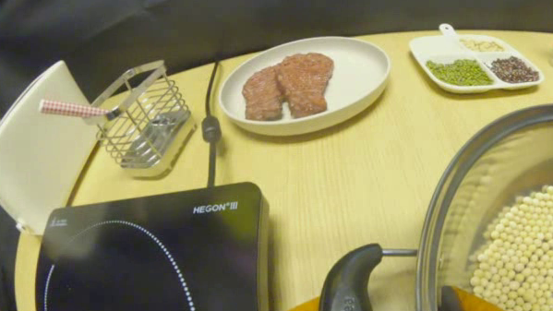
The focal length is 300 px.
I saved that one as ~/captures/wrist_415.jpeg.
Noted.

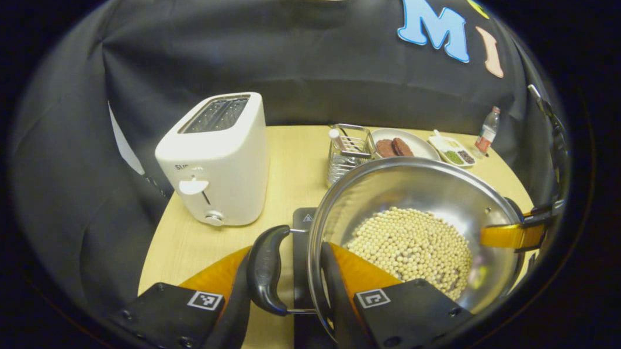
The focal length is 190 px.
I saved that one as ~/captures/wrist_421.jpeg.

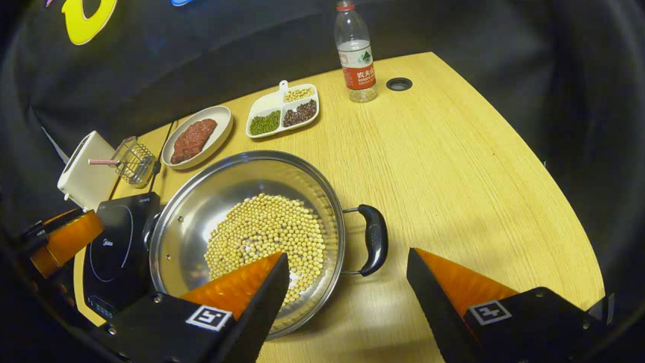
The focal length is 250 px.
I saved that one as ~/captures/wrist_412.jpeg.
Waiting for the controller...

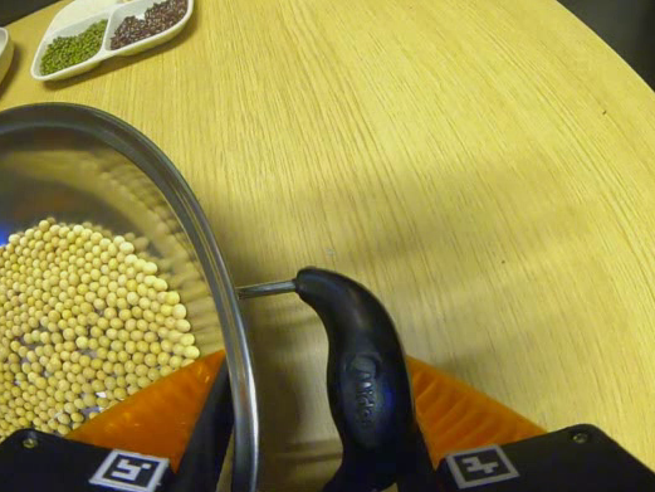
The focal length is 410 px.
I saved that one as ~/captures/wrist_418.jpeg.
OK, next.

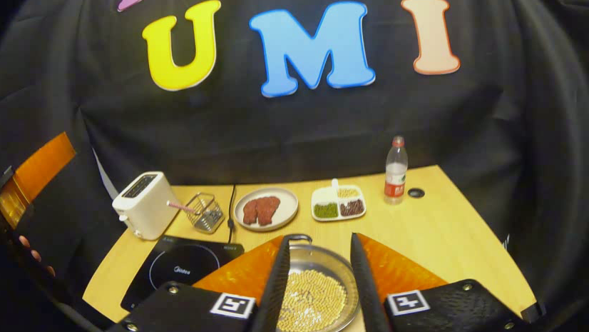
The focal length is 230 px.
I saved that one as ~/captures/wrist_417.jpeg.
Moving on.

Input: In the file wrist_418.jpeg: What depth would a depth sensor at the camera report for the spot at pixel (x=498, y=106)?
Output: About 20.8 centimetres
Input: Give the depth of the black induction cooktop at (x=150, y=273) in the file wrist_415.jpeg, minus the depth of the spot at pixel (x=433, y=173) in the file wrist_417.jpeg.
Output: -51.3 centimetres
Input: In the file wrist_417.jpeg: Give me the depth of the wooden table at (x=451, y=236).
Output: About 44.6 centimetres
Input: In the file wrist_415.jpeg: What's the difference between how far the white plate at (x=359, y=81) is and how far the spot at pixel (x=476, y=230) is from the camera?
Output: About 20.5 centimetres
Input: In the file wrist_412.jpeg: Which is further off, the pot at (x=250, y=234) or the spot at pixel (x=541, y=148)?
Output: The spot at pixel (x=541, y=148)
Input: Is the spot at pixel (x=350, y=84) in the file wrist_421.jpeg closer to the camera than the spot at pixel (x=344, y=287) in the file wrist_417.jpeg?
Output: No
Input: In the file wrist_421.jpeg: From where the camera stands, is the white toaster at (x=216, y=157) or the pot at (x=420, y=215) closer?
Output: The white toaster
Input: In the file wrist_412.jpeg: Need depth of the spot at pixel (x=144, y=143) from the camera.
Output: About 61.3 centimetres
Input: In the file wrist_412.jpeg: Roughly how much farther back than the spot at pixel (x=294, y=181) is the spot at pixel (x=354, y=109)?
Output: About 12.2 centimetres
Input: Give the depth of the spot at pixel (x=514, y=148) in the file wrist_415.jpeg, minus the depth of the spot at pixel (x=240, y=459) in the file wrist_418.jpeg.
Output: 5.0 centimetres
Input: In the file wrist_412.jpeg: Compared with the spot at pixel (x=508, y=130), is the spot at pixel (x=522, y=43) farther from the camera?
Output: Yes
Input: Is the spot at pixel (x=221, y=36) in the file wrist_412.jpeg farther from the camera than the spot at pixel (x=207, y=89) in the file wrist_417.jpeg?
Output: No
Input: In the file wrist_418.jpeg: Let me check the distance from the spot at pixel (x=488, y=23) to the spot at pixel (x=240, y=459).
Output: About 32.6 centimetres
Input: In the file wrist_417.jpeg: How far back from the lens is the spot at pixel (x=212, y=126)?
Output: About 72.0 centimetres
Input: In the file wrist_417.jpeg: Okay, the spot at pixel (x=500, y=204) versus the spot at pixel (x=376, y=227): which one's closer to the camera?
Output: The spot at pixel (x=376, y=227)
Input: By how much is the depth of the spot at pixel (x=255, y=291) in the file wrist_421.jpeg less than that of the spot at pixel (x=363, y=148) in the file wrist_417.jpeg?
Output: 62.7 centimetres
